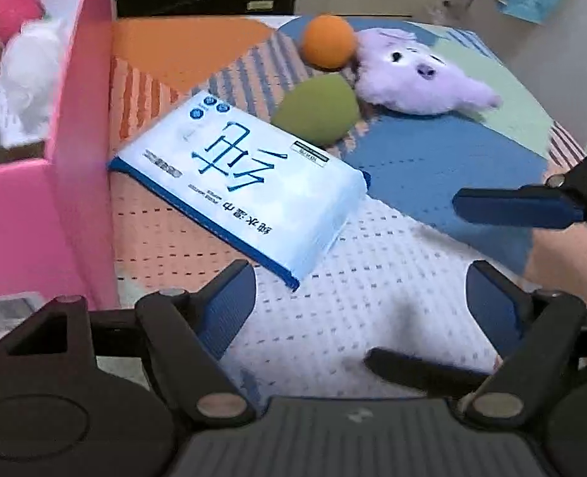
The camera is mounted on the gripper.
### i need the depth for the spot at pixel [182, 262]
about 22.4 cm

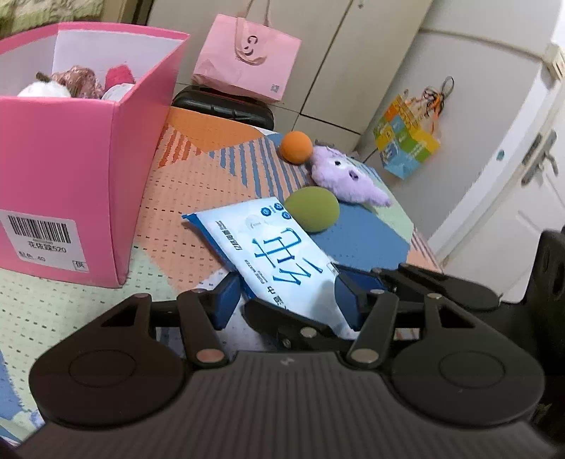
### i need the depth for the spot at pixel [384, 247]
about 26.9 cm

